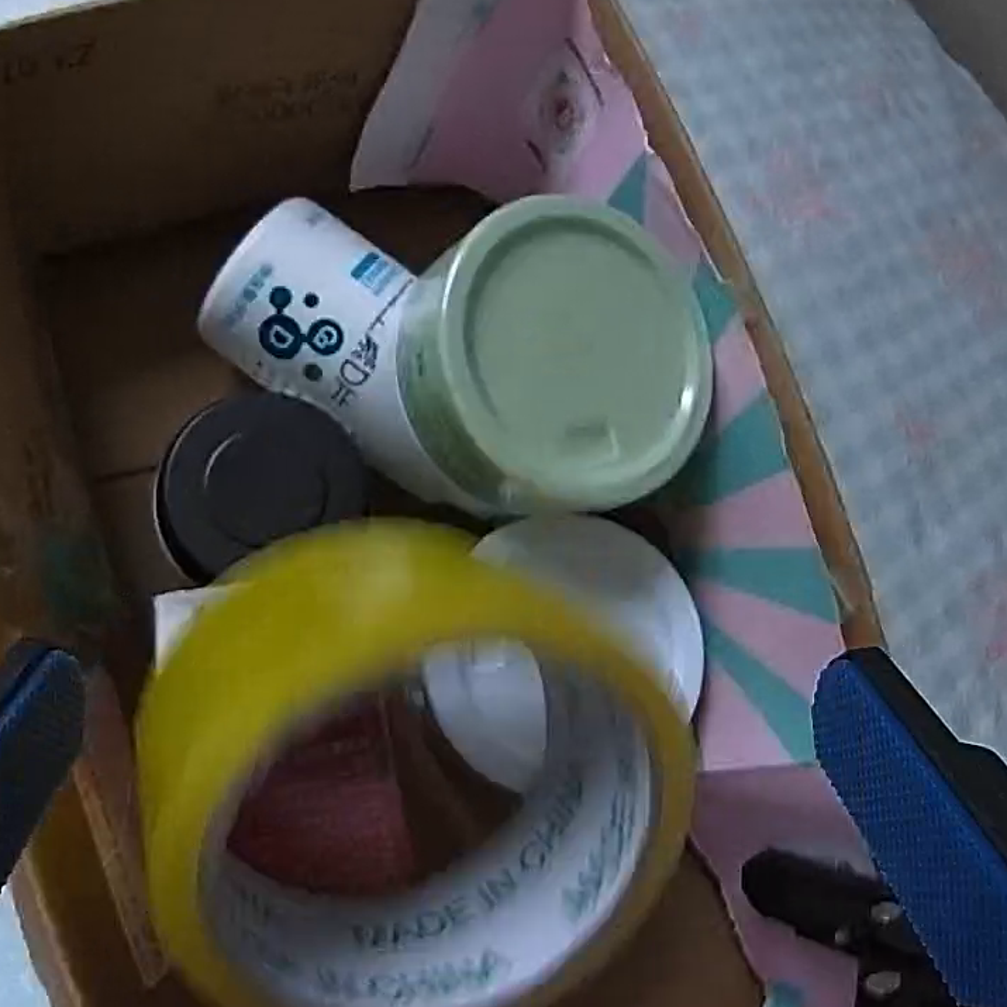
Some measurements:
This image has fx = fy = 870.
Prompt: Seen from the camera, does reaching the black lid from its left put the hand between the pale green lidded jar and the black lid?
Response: no

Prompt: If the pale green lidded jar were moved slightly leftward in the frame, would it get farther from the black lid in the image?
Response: no

